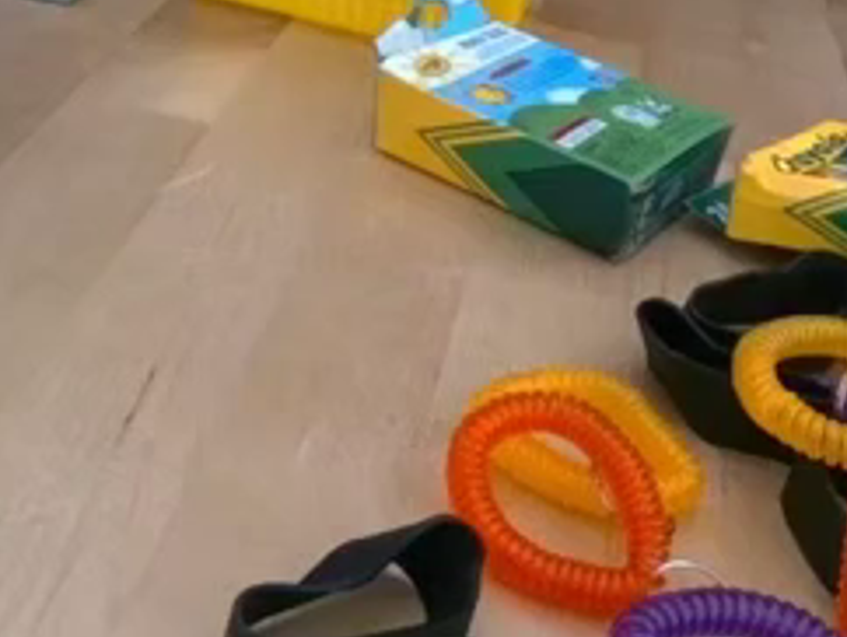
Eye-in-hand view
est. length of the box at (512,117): 13 cm
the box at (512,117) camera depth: 41 cm
